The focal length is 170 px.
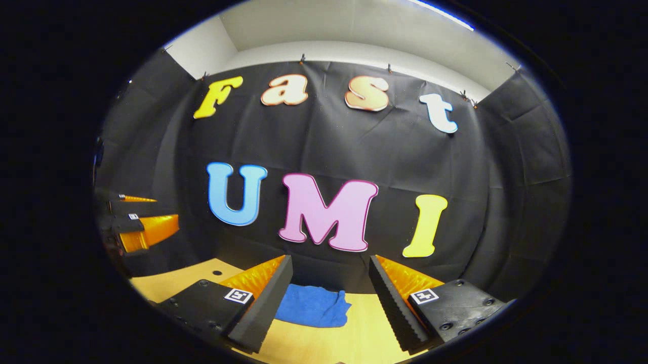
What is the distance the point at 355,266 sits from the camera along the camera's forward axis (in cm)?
59.0

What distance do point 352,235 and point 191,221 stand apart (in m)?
0.91

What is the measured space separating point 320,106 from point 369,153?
30.8 centimetres

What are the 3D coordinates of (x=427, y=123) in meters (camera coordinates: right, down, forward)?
(0.457, -0.321, 0.577)

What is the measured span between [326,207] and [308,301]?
480 mm

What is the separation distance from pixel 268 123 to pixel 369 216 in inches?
24.64

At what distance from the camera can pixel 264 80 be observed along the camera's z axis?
67.2cm

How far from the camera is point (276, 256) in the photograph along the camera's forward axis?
64.6 cm

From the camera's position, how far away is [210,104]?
2.272 feet

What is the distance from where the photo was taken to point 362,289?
1.956ft

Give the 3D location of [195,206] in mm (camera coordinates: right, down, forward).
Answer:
(-728, 126, 689)

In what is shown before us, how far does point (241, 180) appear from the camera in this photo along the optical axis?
26.04 inches

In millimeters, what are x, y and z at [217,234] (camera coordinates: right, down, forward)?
(-567, 289, 679)

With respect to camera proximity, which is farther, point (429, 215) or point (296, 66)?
point (296, 66)

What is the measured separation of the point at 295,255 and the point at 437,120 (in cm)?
96.5

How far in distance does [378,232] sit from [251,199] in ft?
1.79

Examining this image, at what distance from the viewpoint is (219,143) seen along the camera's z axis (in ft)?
2.21

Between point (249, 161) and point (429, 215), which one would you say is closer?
point (429, 215)

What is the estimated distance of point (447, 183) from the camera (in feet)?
1.80

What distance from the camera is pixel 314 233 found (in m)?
0.61
